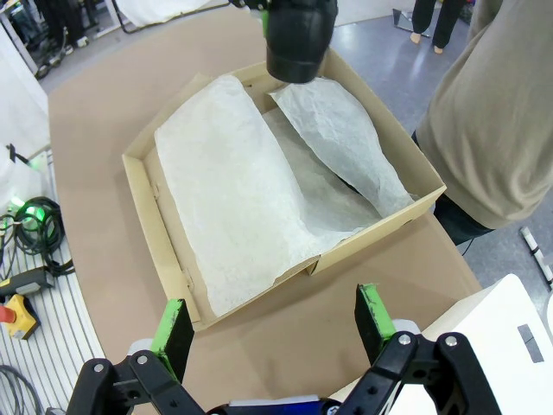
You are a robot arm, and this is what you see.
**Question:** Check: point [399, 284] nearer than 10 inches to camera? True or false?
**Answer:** False

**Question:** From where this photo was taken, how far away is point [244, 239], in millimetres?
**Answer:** 407 millimetres

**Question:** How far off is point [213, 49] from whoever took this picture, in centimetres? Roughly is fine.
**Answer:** 68 centimetres

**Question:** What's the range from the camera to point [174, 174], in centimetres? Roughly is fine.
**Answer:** 49 centimetres

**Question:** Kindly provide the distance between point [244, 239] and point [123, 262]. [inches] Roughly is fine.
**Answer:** 9 inches

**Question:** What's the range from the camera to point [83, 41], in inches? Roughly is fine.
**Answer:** 82 inches

